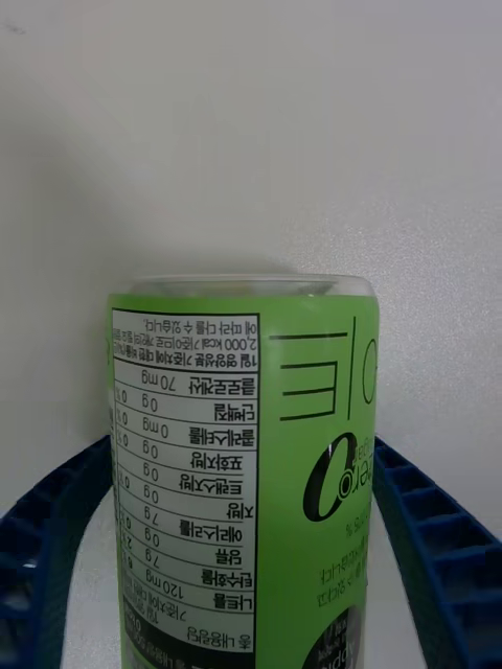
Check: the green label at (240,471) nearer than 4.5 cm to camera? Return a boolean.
false

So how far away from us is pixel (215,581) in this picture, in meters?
~0.076 m

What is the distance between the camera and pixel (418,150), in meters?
~0.127 m

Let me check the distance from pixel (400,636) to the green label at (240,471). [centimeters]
~11.9 cm

